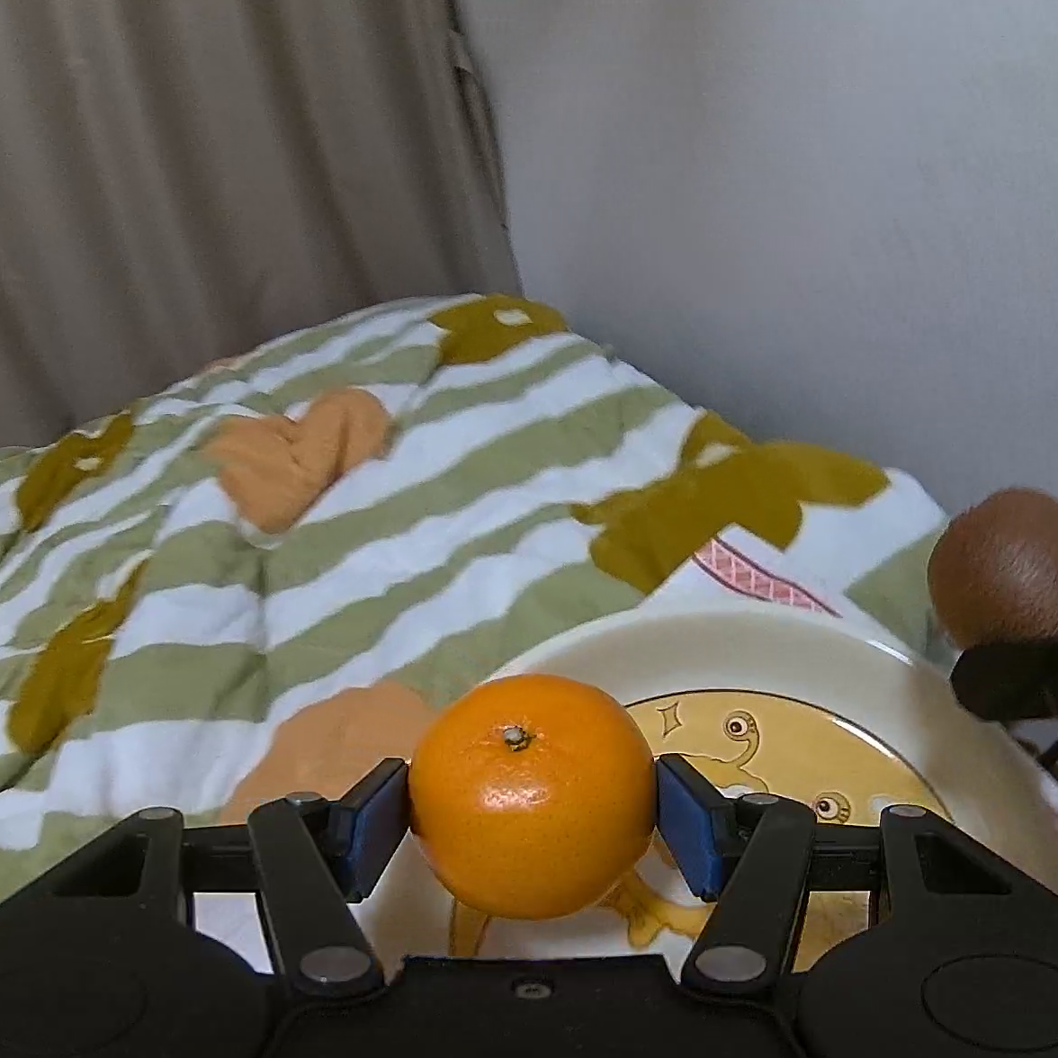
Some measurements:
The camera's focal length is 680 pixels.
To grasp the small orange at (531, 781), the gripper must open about 5.1 cm.
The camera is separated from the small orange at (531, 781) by 12.6 cm.
